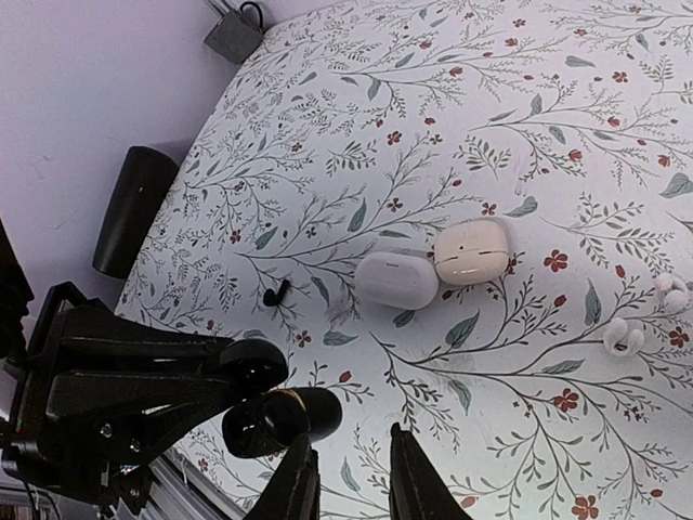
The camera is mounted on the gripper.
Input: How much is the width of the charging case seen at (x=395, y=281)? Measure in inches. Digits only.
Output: 1.5
